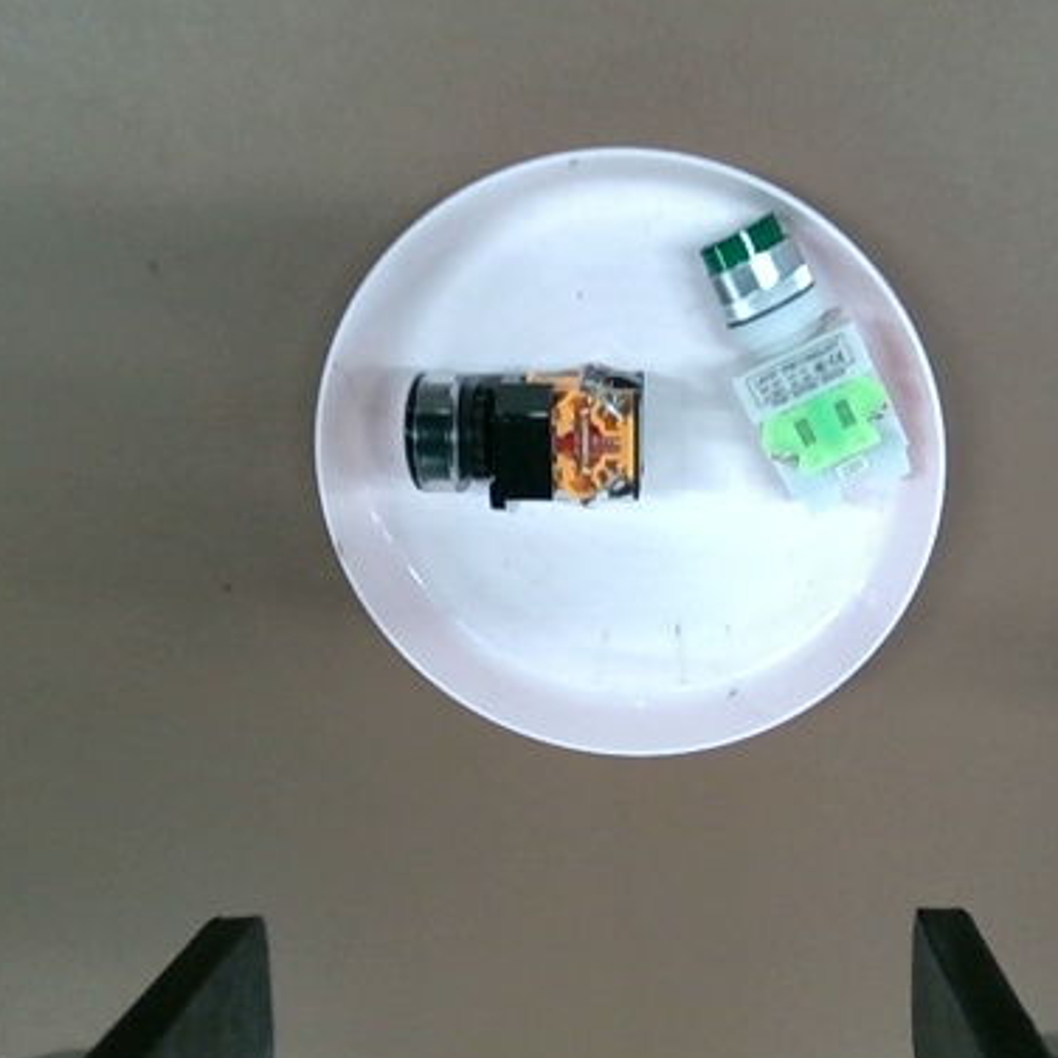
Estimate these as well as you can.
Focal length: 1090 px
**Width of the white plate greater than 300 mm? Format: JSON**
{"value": false}

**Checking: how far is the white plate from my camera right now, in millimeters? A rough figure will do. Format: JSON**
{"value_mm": 353}

